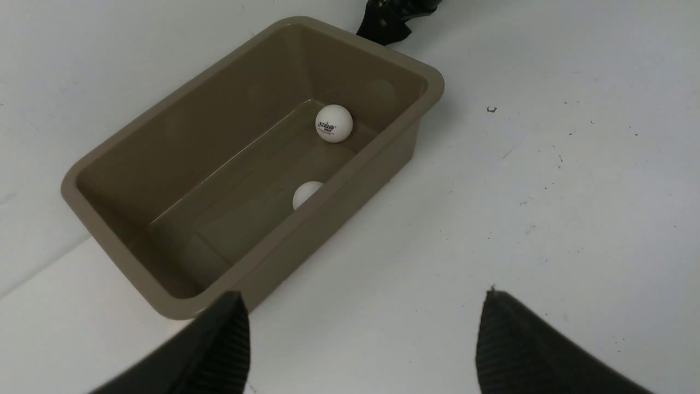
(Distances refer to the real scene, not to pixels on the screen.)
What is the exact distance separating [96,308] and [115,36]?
246 millimetres

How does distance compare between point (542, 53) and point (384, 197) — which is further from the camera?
point (542, 53)

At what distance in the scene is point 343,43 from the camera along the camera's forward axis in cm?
48.2

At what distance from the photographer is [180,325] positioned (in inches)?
17.07

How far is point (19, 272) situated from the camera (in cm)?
48.5

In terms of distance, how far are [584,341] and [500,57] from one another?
0.363 metres

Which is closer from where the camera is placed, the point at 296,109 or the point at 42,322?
the point at 42,322

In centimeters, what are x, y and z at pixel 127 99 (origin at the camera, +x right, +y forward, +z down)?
(-21.4, 47.3, -9.9)

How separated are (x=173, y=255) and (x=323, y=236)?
6.02 inches

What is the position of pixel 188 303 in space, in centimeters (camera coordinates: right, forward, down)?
(-11.0, 33.4, 6.8)

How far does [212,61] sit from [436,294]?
1.072ft

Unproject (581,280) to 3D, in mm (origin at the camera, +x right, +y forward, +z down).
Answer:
(187, 405, 64)

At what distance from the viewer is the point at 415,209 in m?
0.475

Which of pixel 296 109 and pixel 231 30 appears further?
pixel 296 109

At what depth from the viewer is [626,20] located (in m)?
0.615

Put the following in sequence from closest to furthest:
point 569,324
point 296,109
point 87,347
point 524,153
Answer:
point 569,324 → point 87,347 → point 524,153 → point 296,109

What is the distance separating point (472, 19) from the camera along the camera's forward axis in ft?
2.178

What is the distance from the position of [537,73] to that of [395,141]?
0.271 m

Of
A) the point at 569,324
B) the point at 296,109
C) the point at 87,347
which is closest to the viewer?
the point at 569,324

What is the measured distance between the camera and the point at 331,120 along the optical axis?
511 mm

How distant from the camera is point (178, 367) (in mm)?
82

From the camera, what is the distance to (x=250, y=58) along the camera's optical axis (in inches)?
20.01

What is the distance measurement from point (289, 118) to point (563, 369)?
1.724 ft
